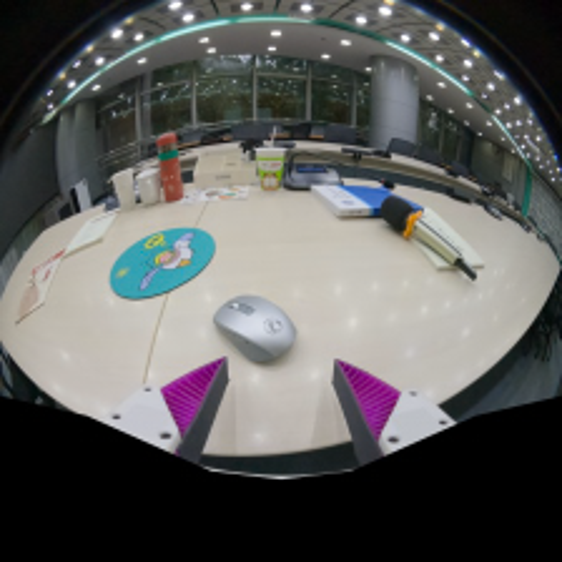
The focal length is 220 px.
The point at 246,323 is 3.4 cm above the tabletop.
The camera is 21.1 cm above the tabletop.
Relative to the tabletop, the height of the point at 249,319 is 3.4 cm.
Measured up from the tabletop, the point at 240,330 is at 3.3 cm.
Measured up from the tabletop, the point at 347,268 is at 0.0 cm.
